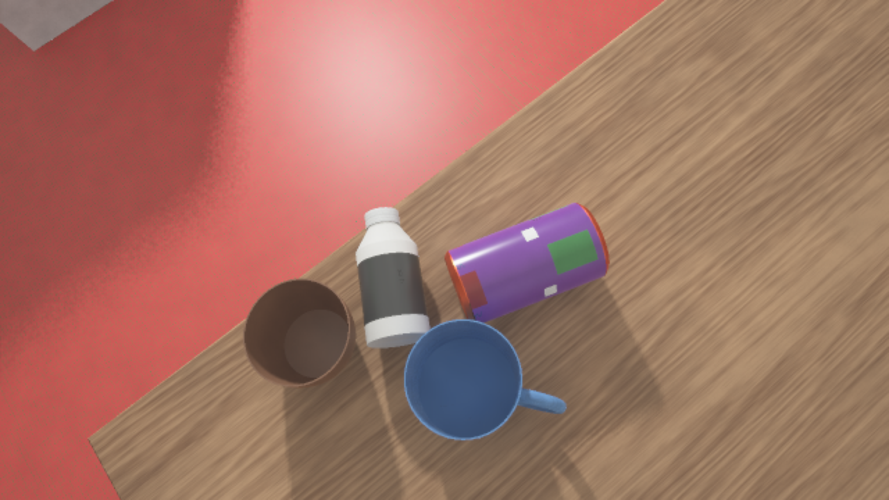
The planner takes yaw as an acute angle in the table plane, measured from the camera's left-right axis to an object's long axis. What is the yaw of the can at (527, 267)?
About 21°
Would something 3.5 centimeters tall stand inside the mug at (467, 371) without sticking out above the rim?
Yes
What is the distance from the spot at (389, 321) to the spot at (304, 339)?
About 9.7 centimeters
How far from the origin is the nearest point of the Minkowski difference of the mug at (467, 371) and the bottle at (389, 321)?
About 0.7 centimeters
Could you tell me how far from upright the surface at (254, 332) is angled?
About 5°
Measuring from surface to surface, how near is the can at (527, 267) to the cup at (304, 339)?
About 8.6 centimeters
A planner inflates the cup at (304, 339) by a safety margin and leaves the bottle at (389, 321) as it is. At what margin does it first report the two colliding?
About 0.8 centimeters
